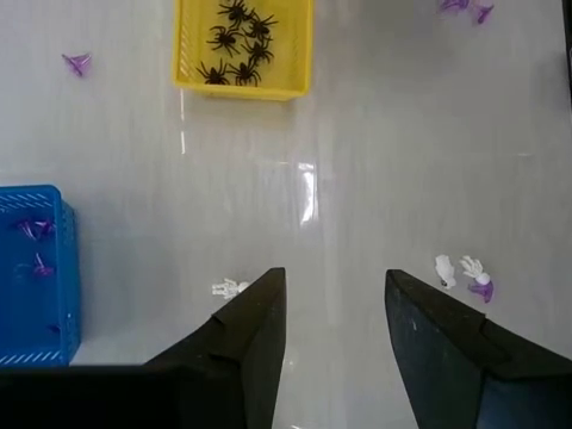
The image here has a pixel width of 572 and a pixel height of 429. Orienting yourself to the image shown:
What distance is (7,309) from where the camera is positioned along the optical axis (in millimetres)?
344

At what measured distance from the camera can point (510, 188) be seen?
1.306ft

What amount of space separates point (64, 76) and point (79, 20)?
5.4cm

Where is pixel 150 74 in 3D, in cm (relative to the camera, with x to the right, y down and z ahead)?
(-12.6, -13.1, 36.7)

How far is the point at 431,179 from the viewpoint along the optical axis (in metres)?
0.39

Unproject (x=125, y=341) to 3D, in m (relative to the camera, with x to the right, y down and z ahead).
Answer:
(-0.146, 0.116, 0.356)

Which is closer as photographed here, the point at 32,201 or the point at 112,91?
the point at 32,201

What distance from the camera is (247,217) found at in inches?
14.60

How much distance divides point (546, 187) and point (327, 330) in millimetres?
282

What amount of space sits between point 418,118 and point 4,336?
436 millimetres

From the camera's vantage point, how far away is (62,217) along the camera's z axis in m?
0.30

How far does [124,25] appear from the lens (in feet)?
1.20

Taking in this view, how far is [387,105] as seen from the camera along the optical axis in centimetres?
38.8

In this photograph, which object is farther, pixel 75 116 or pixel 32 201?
pixel 75 116

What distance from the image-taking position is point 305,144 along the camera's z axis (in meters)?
0.38

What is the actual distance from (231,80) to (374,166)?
0.16 metres

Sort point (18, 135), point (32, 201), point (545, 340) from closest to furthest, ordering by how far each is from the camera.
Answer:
point (32, 201) < point (18, 135) < point (545, 340)
